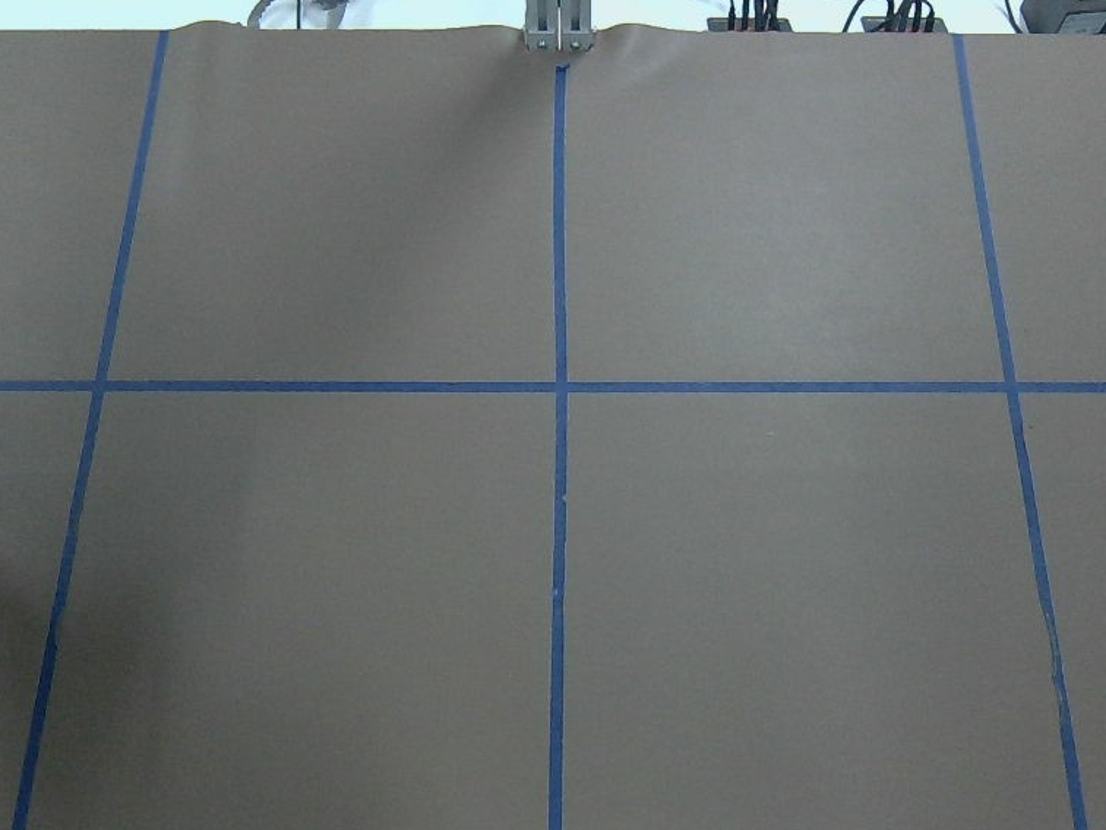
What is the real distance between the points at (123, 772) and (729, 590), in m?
0.492
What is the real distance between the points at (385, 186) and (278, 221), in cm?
10.5
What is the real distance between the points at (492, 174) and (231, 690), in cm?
52.9
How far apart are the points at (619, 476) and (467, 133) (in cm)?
38.8
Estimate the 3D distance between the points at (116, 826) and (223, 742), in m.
0.094
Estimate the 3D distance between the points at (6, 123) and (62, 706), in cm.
58.1
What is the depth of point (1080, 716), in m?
0.800
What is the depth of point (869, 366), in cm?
90.9
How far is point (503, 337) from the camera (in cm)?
92.0
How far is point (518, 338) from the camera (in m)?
0.919
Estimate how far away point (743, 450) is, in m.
0.880
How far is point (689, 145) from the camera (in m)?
0.993
